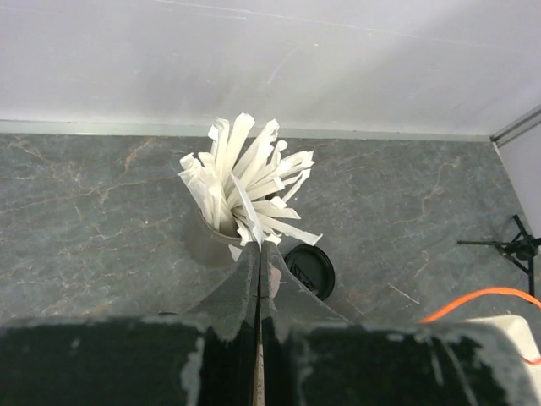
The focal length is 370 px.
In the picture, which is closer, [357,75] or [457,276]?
[357,75]

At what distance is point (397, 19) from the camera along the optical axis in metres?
0.511

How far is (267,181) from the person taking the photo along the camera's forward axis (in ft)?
1.328

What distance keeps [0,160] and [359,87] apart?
1.894ft

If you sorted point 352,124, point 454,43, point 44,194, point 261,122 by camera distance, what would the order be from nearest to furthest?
point 44,194 < point 454,43 < point 261,122 < point 352,124

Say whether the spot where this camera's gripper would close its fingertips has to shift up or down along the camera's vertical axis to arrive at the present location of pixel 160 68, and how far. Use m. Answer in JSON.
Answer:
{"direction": "up", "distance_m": 0.211}

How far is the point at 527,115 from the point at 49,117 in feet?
3.146

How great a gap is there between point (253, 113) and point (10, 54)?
36.1 cm

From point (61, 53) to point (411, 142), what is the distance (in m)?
0.660

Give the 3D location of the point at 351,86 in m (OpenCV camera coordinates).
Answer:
(0.139, -0.200, 0.631)

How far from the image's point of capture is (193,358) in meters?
0.032

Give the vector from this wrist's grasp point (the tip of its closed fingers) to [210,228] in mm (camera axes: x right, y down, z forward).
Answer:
(-67, 11, 277)

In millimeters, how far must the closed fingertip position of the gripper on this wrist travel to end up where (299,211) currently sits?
496

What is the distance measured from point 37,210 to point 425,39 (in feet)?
2.053

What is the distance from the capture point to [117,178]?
0.566 m

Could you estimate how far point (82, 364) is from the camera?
0.100 feet

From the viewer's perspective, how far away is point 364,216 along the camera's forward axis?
0.679 metres

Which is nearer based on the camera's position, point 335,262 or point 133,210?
point 133,210

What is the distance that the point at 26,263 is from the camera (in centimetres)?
48.6

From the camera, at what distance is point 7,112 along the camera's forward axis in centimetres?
54.1

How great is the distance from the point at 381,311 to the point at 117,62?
1.838 ft

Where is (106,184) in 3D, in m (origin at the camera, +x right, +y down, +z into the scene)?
(-0.253, -0.028, 0.557)

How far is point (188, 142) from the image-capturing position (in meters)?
0.626

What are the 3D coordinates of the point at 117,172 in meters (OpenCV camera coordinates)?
(-0.241, -0.048, 0.570)

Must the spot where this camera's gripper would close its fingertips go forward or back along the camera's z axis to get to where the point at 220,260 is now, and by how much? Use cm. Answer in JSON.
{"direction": "forward", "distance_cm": 38.7}

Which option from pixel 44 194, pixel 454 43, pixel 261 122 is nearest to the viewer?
pixel 44 194
